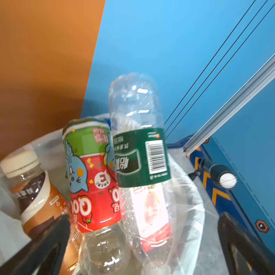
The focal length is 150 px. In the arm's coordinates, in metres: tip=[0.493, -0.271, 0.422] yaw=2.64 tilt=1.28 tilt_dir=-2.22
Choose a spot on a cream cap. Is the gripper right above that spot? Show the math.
Cream cap: pixel (20, 163)
Going straight down, the gripper lands at: (94, 258)
Offset right in the image ≈ -0.102 m
Offset up in the image ≈ 0.070 m
Image right, in the arm's axes = (cos(yaw), sin(yaw)) = (cos(2.64), sin(2.64)) = (-0.877, 0.481)
Image up, in the arm's axes = (-sin(yaw), cos(yaw)) = (-0.481, -0.877)
Move = offset right × image right + offset up × image up = -0.102 × (-0.877, 0.481) + 0.070 × (-0.481, -0.877) = (0.056, -0.110) m
Goal = tip + move = (0.493, -0.271) + (0.056, -0.110) = (0.549, -0.381) m
Length of the move = √(0.056² + (-0.110)²) = 0.123 m
Lined up (within 0.02 m)? 0.123 ≥ 0.02, so no
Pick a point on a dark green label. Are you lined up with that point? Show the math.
Dark green label: pixel (137, 158)
Going straight down, the gripper lands at: (94, 258)
Offset right in the image ≈ 0.007 m
Offset up in the image ≈ 0.066 m
Image right, in the arm's axes = (cos(yaw), sin(yaw)) = (cos(2.64), sin(2.64)) = (-0.877, 0.481)
Image up, in the arm's axes = (-sin(yaw), cos(yaw)) = (-0.481, -0.877)
Move = offset right × image right + offset up × image up = 0.007 × (-0.877, 0.481) + 0.066 × (-0.481, -0.877) = (-0.038, -0.055) m
Goal = tip + move = (0.493, -0.271) + (-0.038, -0.055) = (0.455, -0.326) m
Length of the move = √((-0.038)² + (-0.055)²) = 0.067 m
Lined up (within 0.02 m)? 0.067 ≥ 0.02, so no
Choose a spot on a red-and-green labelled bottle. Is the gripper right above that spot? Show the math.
Red-and-green labelled bottle: pixel (91, 178)
Going straight down, the gripper lands at: (94, 258)
Offset right in the image ≈ -0.027 m
Offset up in the image ≈ 0.062 m
Image right, in the arm's axes = (cos(yaw), sin(yaw)) = (cos(2.64), sin(2.64)) = (-0.877, 0.481)
Image up, in the arm's axes = (-sin(yaw), cos(yaw)) = (-0.481, -0.877)
Move = offset right × image right + offset up × image up = -0.027 × (-0.877, 0.481) + 0.062 × (-0.481, -0.877) = (-0.006, -0.067) m
Goal = tip + move = (0.493, -0.271) + (-0.006, -0.067) = (0.487, -0.338) m
Length of the move = √((-0.006)² + (-0.067)²) = 0.067 m
Lined up (within 0.02 m)? 0.067 ≥ 0.02, so no
